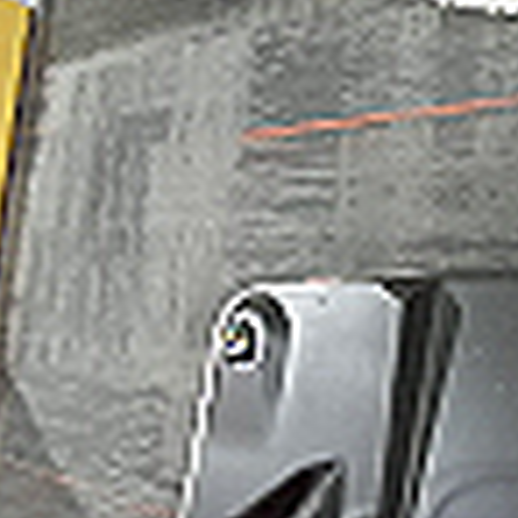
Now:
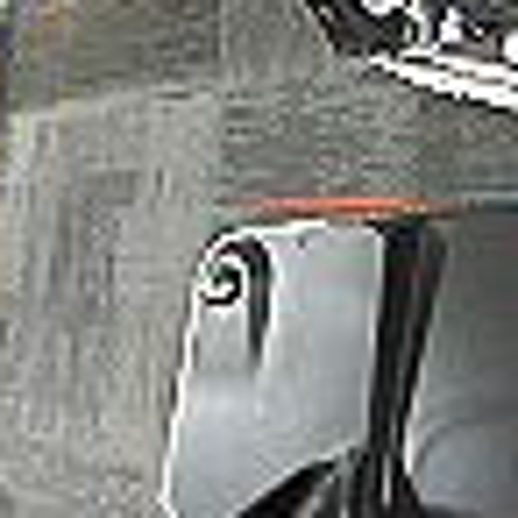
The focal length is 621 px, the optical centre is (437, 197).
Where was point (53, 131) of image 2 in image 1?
[90, 80]
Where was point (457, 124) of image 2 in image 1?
[476, 35]
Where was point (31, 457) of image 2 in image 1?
[60, 387]
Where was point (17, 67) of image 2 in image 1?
[58, 24]
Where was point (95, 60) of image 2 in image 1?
[132, 10]
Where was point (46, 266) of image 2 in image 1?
[79, 205]
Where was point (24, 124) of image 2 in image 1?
[64, 74]
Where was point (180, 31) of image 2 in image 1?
out of view
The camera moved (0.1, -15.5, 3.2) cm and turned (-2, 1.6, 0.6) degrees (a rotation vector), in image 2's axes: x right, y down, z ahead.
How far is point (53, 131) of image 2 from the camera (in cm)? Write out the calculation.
Same point in image 1: (90, 80)
Lens distortion: small
With the camera's turn undone = (90, 80) rotated by (2, -1.6, -0.6) degrees = (63, 59)
Shift in y = 59 − 131 = -72 px
Pixels from centre = 59 − 197 = -138 px
Depth = (focal length × move down − pixels from centre × move ahead) ÷ shift = (621 × (-15.5) − (-138) × 3.2) ÷ (-72) = (-9625.5 − (-441.6)) ÷ (-72) = -9183.9 ÷ (-72) = 127.6 cm
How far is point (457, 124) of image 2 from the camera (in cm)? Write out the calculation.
Same point in image 1: (476, 35)
Lens distortion: small
With the camera's turn undone = (476, 35) rotated by (2, -1.6, -0.6) degrees = (457, 12)
Shift in y = 12 − 124 = -112 px
Pixels from centre = 12 − 197 = -185 px
Depth = (focal length × move down − pixels from centre × move ahead) ÷ shift = (621 × (-15.5) − (-185) × 3.2) ÷ (-112) = (-9625.5 − (-592)) ÷ (-112) = -9033.5 ÷ (-112) = 80.7 cm
